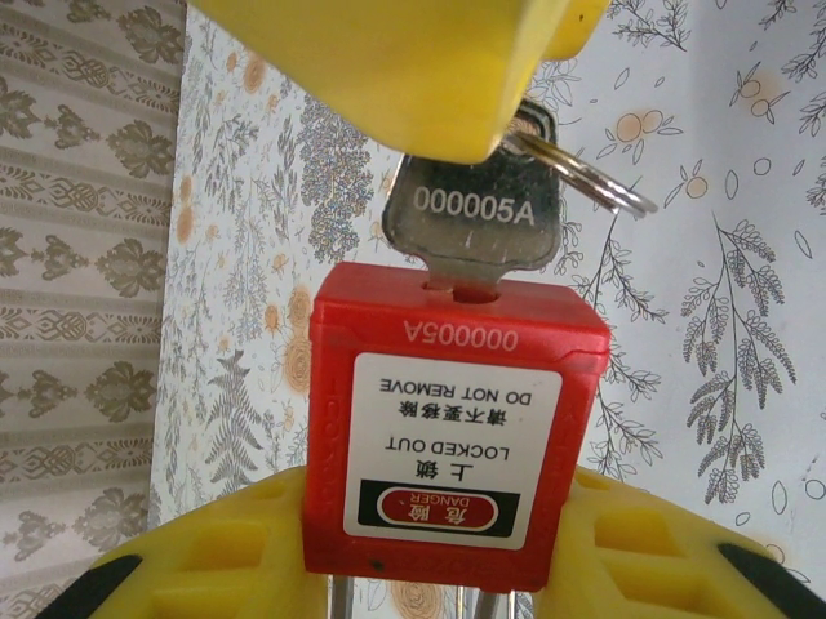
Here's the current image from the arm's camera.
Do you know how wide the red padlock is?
Around 1.4 inches.
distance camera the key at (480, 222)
Around 2.6 inches.
